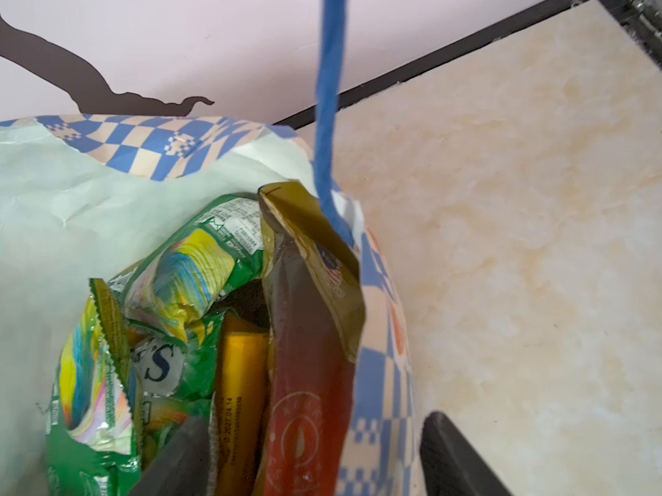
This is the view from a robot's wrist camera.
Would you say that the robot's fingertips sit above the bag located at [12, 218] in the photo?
no

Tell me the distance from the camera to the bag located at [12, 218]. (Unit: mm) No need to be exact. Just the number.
238

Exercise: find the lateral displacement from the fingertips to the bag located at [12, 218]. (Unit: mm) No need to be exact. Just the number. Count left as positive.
193

